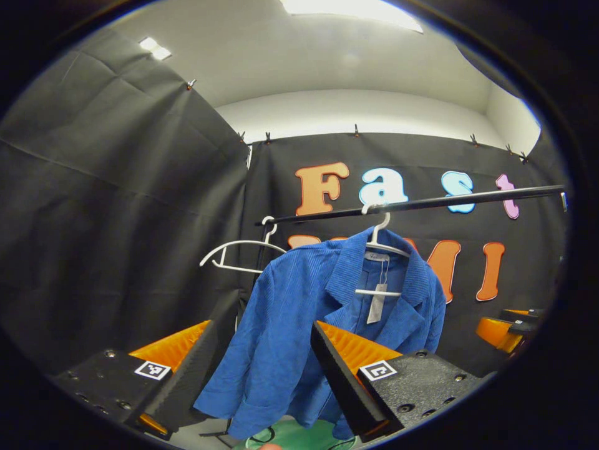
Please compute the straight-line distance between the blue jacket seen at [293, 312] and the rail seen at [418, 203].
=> roughly 12.1in
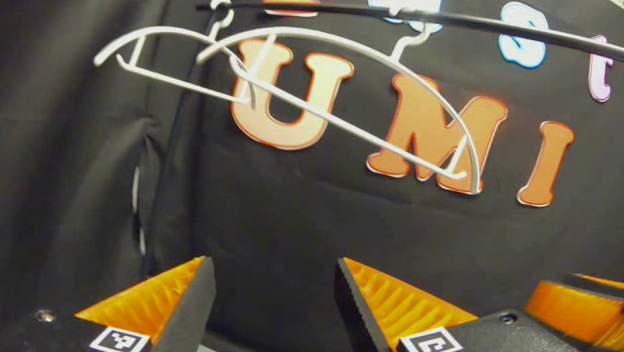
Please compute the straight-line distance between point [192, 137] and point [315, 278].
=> roughly 24.7in
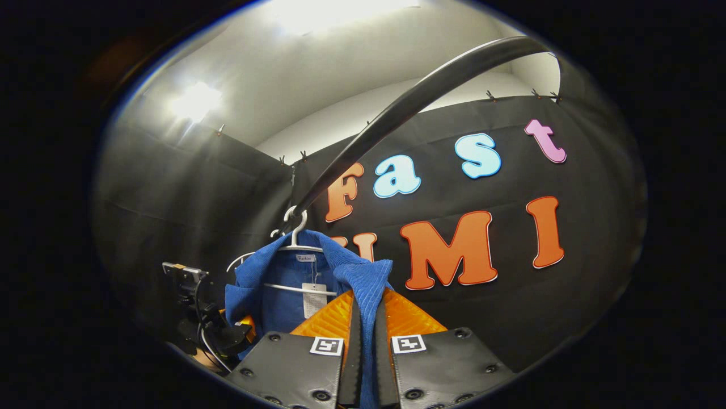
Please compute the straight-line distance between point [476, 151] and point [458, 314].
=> roughly 28.9in
